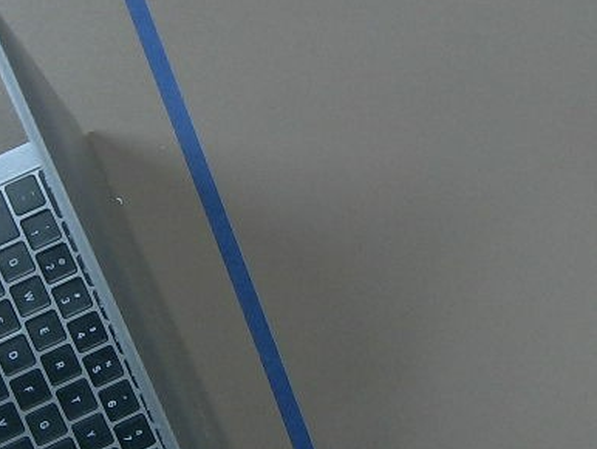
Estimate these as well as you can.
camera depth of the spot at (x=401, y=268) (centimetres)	38.6
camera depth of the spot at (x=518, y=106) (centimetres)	38.7
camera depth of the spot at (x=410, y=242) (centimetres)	38.6
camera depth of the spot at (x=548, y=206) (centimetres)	38.8
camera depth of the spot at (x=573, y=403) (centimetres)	38.8
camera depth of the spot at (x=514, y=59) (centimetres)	38.7
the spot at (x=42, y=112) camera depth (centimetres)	20.4
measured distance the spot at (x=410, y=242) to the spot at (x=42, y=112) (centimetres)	22.9
